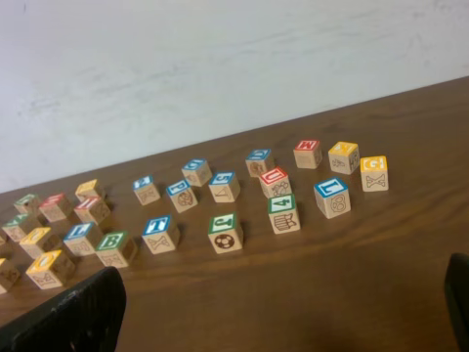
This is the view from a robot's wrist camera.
Prompt: Which way, and how far, should the hand shift sideways to be centered on the block @ <330, 190>? (Unit: centimetres) Roughly is fine.
Response: Centering the tool tip on the block @ <330, 190> calls for a sideways translation of 6cm to the right.

Prompt: Is the cube @ <226, 231> left or right of the gripper, and by how much? (Unit: centimetres) Roughly is fine.
Response: Taken left-right from the claw, the cube @ <226, 231> is located 5cm to the left.

Prompt: Along the approach axis, how far is the block @ <330, 190> ahead of the jaws? (Unit: centimetres) Roughly is fine.
Response: The along-axis distance from the fingertips to the block @ <330, 190> works out to 24cm.

